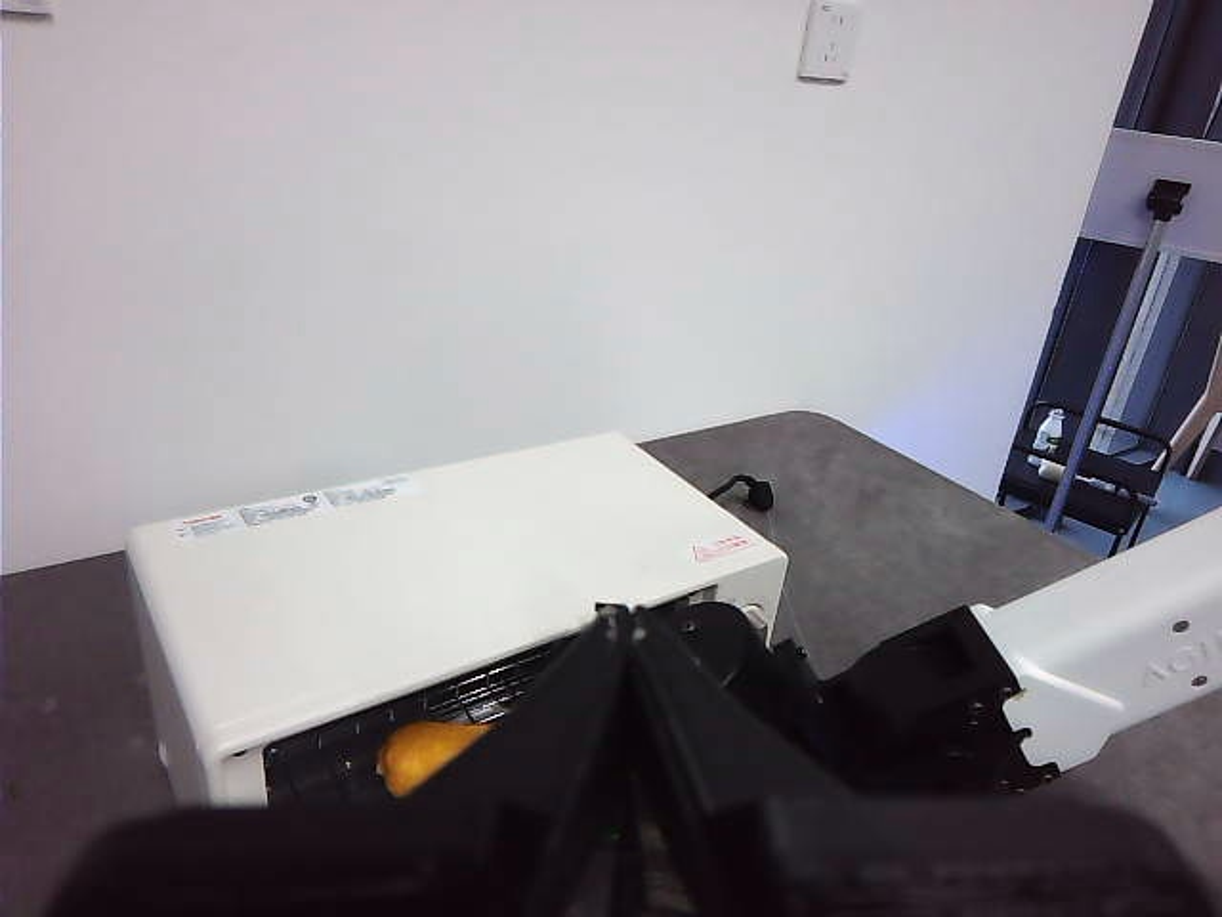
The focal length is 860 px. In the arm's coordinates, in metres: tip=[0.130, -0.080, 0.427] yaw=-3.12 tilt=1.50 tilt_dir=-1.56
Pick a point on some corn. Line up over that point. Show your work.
Corn: pixel (422, 751)
Going straight down, the gripper lands: below the picture
Offset right in the picture ~ -0.081 m
Offset up in the picture ~ 0.255 m
Picture right, in the arm's axes = (cos(yaw), sin(yaw)) = (cos(-3.12), sin(-3.12)) = (-1.000, -0.022)
Picture up, in the arm's axes = (-sin(yaw), cos(yaw)) = (0.022, -1.000)
Move = offset right * picture right + offset up * picture up = -0.081 * (-1.000, -0.022) + 0.255 * (0.022, -1.000) = (0.087, -0.253) m
New position = tip + move = (0.130, -0.080) + (0.087, -0.253) = (0.217, -0.333) m
Length of the move = sqrt(0.087**2 + (-0.253)**2) = 0.268 m
Lined up to begin with (within 0.02 m)? 0.268 >= 0.02, so no
